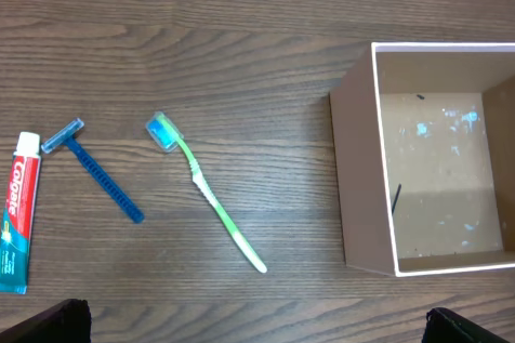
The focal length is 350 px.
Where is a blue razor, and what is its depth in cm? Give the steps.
Pixel: (63, 136)
Endpoints: (59, 132), (143, 216)
Size in the image = √((143 − 59)² + (216 − 132)²) = 119 px
Physical size ≈ 10.9 cm
Depth = focal length × physical size / size in the image = 350 × 10.9 / 119 = 32.1 cm
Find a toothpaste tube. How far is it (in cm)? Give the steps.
Pixel: (10, 275)
Endpoints: (8, 291), (25, 132)
Size in the image = √((25 − 8)² + (291 − 132)²) = 160 px
Physical size ≈ 14.4 cm
Depth = focal length × physical size / size in the image = 350 × 14.4 / 160 = 31.5 cm
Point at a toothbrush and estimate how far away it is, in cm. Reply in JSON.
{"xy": [163, 131], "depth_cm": 34.1}
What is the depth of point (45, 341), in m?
0.076
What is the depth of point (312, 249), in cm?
35.8
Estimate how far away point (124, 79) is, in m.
0.355
